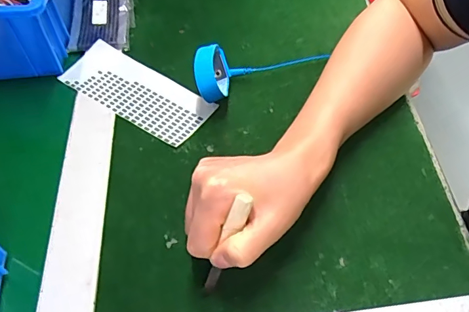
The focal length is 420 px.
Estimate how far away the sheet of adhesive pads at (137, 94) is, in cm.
42.7
